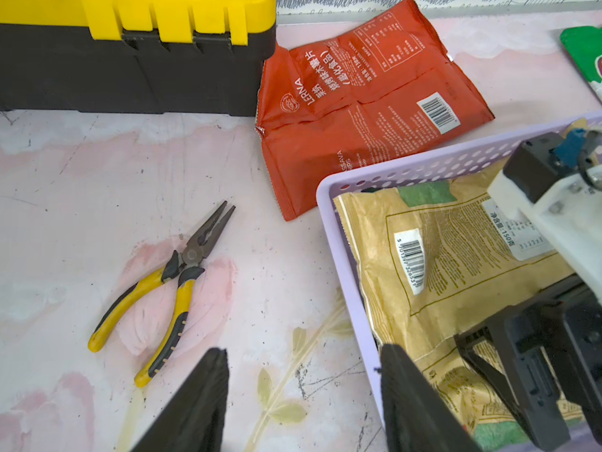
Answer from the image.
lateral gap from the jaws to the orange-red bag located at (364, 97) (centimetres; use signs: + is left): -7.2
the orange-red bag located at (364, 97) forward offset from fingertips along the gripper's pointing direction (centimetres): 32.0
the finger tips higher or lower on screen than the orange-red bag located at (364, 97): lower
